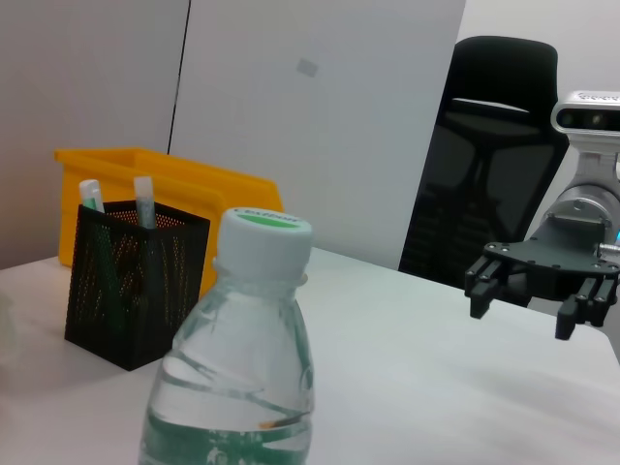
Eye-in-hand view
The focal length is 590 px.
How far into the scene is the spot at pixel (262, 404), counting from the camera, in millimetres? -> 180 millimetres
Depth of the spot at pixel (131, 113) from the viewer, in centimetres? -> 84.2 centimetres
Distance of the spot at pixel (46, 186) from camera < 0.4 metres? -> No
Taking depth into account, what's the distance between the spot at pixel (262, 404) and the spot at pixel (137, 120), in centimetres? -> 75.1 centimetres
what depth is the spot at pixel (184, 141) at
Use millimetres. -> 968 millimetres
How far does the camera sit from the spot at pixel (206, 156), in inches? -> 37.9 inches
